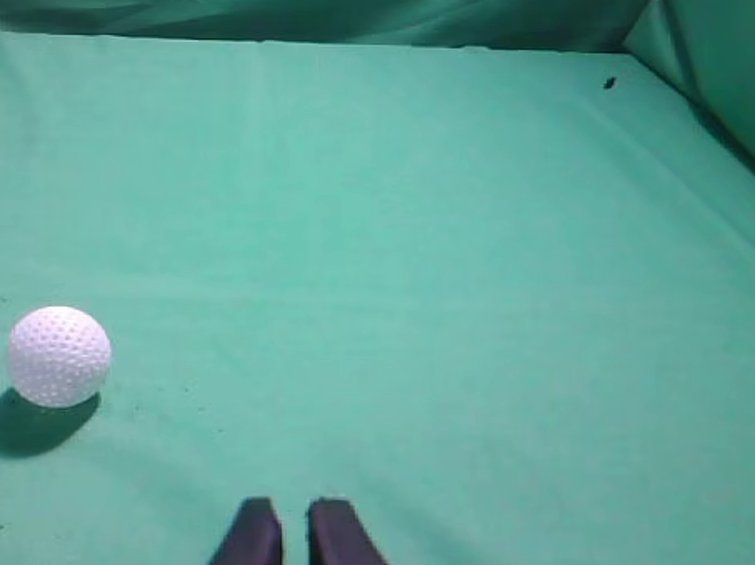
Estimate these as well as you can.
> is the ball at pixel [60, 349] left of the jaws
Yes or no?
yes
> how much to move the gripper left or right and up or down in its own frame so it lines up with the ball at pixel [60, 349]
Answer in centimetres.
left: 8.2 cm / down: 6.4 cm
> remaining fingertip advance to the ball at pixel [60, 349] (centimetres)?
around 17.8 cm
